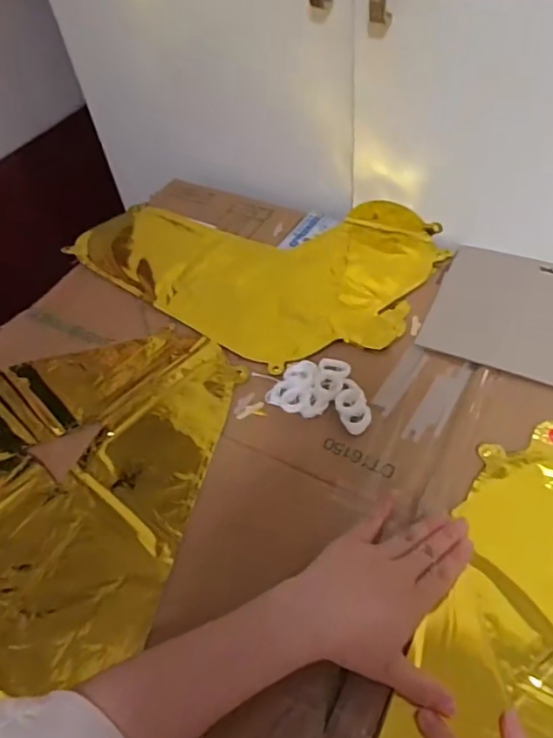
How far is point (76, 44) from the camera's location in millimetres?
820

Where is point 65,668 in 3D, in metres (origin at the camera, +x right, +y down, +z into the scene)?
(-0.150, 0.213, 0.399)

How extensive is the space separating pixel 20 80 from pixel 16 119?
0.342 ft

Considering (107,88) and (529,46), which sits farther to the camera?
(107,88)

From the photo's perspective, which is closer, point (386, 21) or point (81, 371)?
point (386, 21)

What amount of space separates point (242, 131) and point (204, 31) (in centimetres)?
14.5

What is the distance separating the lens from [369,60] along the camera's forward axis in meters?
0.545

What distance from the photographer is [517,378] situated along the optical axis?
0.517 m

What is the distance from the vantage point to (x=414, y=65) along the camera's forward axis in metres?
0.541

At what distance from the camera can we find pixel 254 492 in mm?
470

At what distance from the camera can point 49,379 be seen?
574 millimetres

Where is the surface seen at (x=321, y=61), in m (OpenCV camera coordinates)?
(0.049, -0.333, 0.607)

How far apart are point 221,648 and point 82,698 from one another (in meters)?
0.084

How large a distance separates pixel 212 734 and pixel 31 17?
154.7cm

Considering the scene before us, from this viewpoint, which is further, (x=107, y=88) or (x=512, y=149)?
(x=107, y=88)

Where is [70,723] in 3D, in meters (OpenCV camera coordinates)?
(-0.117, 0.202, 0.319)

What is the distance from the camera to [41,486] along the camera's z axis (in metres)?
0.493

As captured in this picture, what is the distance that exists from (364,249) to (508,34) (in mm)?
247

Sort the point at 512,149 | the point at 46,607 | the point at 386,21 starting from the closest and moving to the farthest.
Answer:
the point at 46,607
the point at 386,21
the point at 512,149

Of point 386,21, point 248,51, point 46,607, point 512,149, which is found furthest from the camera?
point 248,51

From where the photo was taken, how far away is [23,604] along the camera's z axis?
17.03 inches

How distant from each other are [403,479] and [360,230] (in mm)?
343

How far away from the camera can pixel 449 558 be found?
414mm
